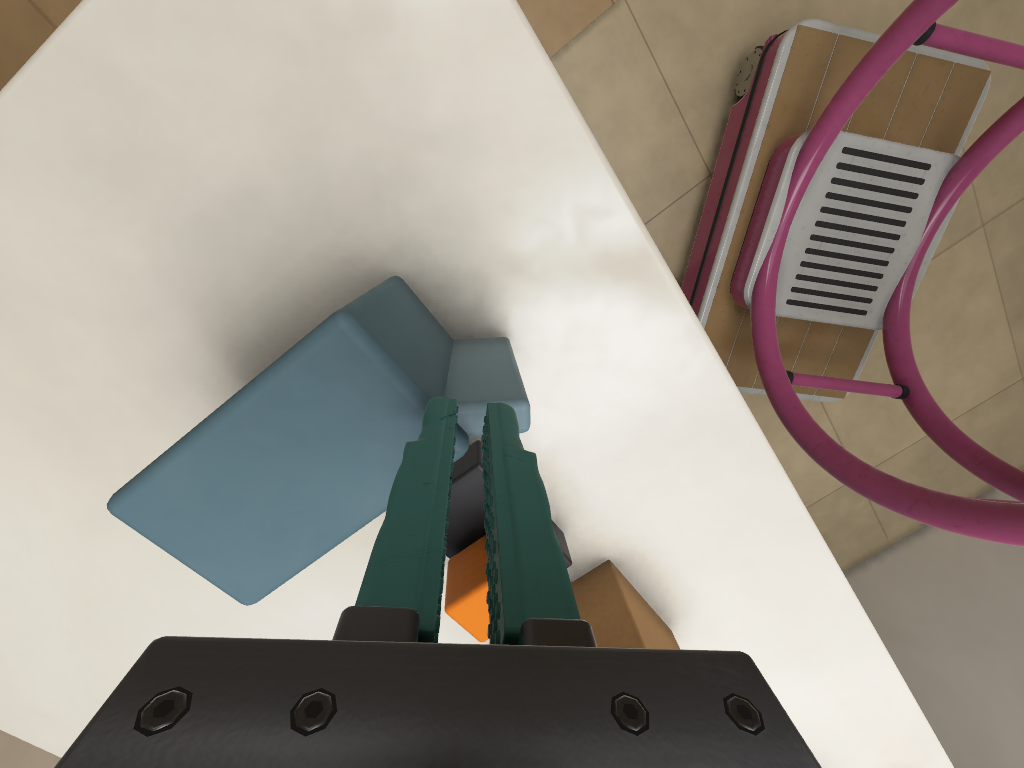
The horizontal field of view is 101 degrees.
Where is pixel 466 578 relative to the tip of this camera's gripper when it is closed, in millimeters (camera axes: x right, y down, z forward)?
(-12, 110, 101)

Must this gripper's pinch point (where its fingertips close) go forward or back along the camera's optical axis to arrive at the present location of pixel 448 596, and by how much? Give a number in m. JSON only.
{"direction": "forward", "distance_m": 0.099}

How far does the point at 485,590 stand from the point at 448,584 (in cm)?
3.3

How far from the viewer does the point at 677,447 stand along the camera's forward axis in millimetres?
344

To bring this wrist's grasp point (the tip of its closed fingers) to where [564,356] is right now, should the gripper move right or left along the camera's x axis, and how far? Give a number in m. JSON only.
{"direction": "right", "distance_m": 0.055}

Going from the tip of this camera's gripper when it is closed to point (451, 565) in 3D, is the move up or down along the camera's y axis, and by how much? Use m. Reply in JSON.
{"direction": "down", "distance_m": 0.111}

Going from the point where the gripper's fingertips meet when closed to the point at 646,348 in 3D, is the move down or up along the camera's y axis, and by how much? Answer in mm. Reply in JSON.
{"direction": "up", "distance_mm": 40}

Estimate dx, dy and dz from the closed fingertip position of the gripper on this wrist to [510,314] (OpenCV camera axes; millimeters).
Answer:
(16, -63, 126)

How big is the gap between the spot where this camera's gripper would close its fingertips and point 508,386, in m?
0.04

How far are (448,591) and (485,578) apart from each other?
31 millimetres

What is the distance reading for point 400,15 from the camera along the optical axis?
0.23 meters

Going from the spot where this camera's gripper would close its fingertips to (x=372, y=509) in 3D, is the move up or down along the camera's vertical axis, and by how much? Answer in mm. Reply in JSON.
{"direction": "down", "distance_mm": 42}

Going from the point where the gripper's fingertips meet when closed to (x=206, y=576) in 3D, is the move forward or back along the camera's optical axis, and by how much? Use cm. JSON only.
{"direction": "forward", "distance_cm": 2.6}

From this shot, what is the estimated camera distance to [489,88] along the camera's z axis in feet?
0.80

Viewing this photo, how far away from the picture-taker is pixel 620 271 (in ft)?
0.95

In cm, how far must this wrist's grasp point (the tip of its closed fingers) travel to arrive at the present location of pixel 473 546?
15.8

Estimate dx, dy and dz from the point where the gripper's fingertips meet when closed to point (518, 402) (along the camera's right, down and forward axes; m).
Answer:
(0.020, -0.006, 0.021)

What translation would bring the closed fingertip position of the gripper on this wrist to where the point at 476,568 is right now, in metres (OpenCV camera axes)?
(-0.006, 0.104, 0.103)

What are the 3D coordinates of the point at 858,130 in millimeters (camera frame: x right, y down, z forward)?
(753, -551, 912)

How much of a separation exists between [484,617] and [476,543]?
0.05 m
